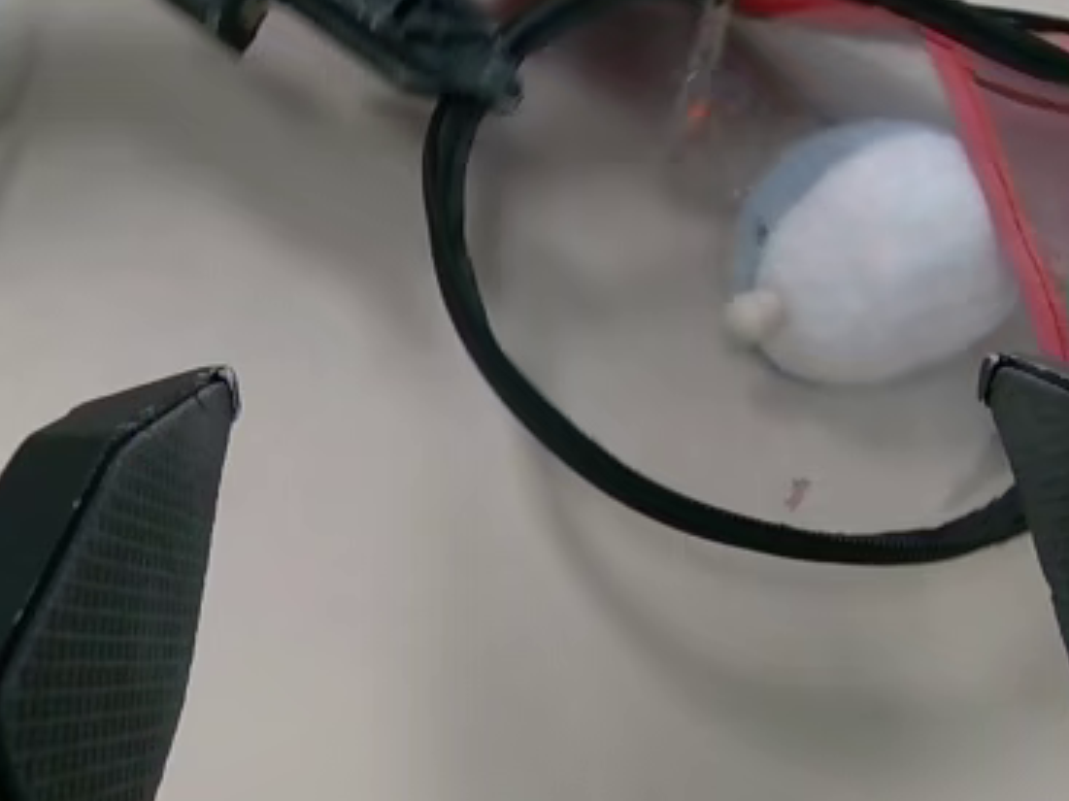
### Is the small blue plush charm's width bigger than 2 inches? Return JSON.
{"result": true}

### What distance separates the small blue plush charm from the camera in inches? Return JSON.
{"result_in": 12.2}

